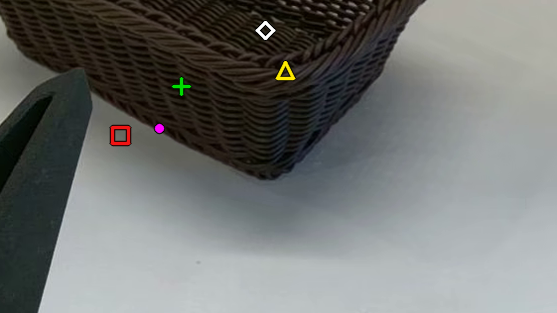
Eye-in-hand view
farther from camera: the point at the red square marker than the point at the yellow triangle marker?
yes
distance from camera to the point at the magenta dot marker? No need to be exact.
16 in
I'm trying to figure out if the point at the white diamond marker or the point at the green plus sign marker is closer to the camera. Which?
the point at the green plus sign marker
